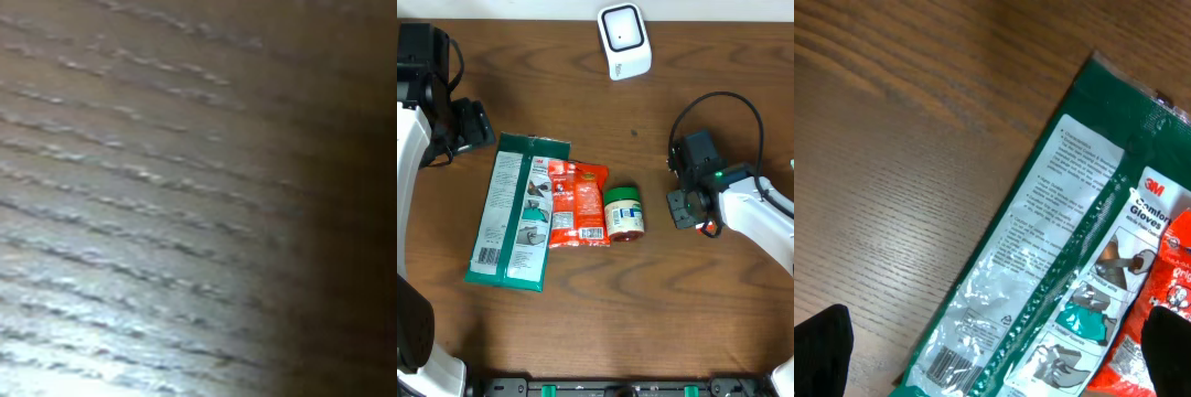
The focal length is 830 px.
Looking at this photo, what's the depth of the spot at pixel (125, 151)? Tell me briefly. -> Approximately 0.105 metres.
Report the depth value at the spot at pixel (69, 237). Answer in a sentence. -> I'd say 0.108 metres.
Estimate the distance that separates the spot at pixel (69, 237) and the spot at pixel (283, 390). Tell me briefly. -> About 0.032 metres, straight-line.
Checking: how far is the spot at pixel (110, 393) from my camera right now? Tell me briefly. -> 0.109 metres from the camera.
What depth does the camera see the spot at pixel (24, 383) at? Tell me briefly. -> About 0.111 metres from the camera.
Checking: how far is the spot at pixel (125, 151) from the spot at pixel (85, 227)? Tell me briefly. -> 0.011 metres
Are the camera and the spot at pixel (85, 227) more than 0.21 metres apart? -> No.
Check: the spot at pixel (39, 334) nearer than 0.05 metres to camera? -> No.
